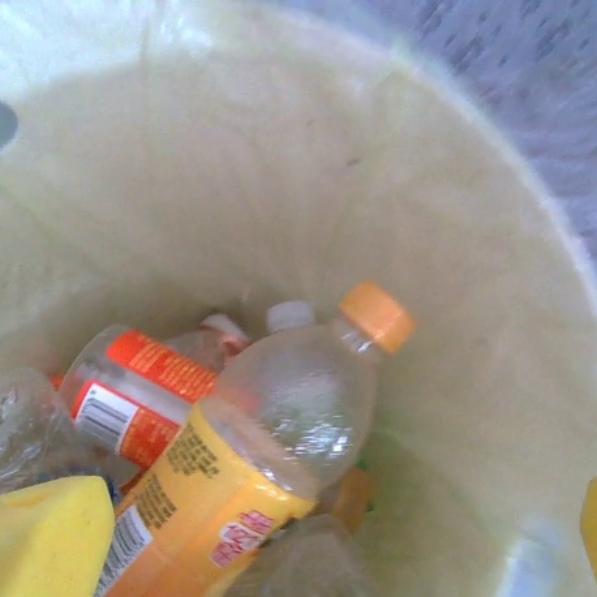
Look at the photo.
Query: If the orange-capped bottle at 293,404 tows the red-labelled bottle at 131,391 behind it, which way is the pair heading in the image, right or left?
Result: right
Query: With zero at the image's left edge, would a horizontal ruler reading at the orange-capped bottle at 293,404 exceed one at the red-labelled bottle at 131,391?
Result: yes
